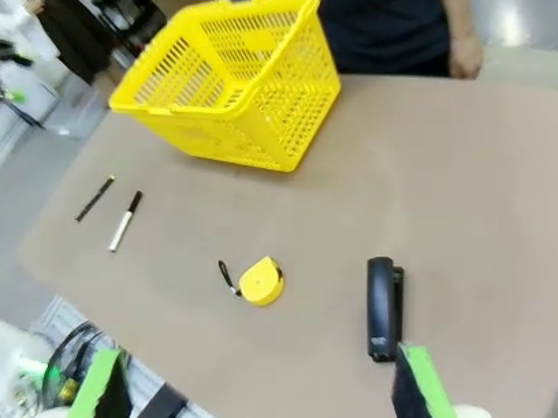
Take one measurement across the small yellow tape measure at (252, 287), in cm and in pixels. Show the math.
Physical span ≈ 5.6 cm
Endpoints: (251, 266), (254, 305)
Span in pixels = √((254 - 251)² + (305 - 266)²) = 39 px
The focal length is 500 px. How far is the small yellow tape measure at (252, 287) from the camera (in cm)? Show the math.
Distance from the camera = focal length × physical span / span in pixels = 500 × 5.6 / 39 = 71.8 cm
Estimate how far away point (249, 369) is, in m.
0.627
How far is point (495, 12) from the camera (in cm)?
204.8
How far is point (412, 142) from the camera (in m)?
0.691
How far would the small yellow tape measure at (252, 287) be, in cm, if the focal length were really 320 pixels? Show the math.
Distance from the camera = focal length × physical span / span in pixels = 320 × 5.6 / 39 = 45.9 cm
